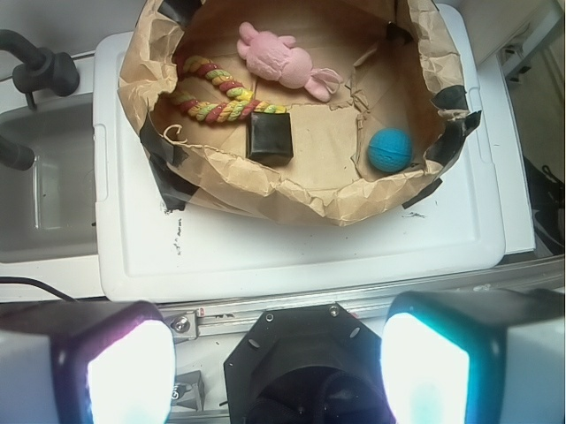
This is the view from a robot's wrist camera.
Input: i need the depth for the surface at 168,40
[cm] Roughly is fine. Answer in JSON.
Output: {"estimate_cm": 22}
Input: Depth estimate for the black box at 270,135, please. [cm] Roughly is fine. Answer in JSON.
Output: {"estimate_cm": 28}
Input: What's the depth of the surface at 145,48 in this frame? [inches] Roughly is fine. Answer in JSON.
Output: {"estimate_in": 8}
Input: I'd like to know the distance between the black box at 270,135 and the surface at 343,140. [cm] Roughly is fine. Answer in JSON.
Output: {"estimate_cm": 8}
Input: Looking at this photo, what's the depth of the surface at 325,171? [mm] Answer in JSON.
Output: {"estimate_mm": 301}
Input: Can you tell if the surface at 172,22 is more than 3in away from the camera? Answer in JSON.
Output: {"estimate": true}
